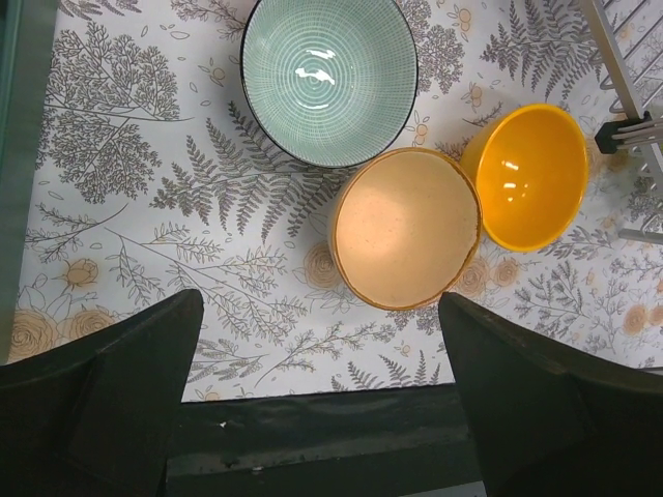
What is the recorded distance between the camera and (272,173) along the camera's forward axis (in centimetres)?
29.6

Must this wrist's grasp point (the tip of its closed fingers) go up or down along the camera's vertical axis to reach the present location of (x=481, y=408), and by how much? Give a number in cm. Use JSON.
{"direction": "down", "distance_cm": 2.5}

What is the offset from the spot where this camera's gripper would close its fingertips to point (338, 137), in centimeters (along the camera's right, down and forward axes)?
(1.2, -9.8, 13.2)

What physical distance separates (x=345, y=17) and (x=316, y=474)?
1.212 feet

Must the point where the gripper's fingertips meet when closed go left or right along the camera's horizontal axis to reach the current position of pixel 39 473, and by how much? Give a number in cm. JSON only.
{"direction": "left", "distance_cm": 4.7}

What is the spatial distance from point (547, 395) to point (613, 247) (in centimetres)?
45.4

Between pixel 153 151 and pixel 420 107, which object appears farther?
pixel 420 107

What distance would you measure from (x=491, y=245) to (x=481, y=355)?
0.29m

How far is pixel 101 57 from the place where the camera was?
0.25m

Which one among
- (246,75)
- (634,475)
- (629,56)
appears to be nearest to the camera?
(634,475)

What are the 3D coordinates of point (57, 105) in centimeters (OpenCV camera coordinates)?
(-16.1, -8.9, 24.4)

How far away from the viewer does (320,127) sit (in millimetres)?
283

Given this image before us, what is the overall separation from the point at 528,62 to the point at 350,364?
307mm

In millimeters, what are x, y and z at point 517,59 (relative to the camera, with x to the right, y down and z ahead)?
(167, -166, 346)

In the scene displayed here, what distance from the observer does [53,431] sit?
6.9 centimetres

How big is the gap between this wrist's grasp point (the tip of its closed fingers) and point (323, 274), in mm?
178

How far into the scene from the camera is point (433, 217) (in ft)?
1.03

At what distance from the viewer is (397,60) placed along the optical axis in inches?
10.20

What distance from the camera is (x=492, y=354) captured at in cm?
10.3

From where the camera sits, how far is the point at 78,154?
0.25m

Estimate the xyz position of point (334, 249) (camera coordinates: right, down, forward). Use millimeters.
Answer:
(7, -2, 257)

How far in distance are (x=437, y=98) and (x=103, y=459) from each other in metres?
0.33

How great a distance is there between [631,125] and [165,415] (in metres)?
0.39

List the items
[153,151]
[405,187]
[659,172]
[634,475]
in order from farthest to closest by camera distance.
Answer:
1. [659,172]
2. [405,187]
3. [153,151]
4. [634,475]

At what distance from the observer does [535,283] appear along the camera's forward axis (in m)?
0.41

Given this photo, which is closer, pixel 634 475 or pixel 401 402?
pixel 634 475

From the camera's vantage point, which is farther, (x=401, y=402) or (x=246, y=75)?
(x=401, y=402)
